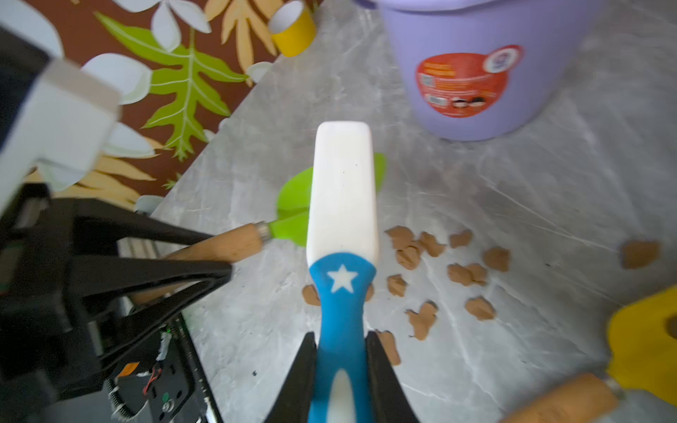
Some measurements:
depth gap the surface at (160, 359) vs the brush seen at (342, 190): 228mm
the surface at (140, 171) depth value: 503mm
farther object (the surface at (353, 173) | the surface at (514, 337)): the surface at (514, 337)
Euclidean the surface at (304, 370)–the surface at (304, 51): 552mm
